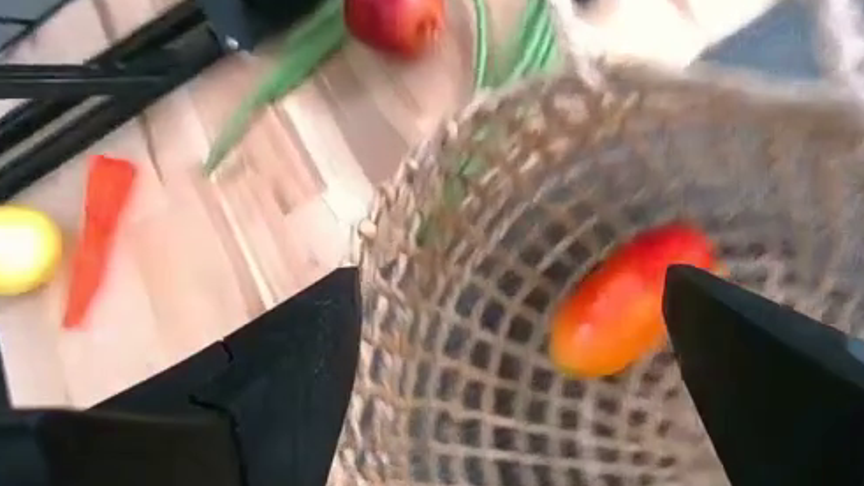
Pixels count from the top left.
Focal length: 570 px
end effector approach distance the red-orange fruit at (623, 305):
19.3 centimetres
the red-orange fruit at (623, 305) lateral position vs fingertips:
Right 8.0 centimetres
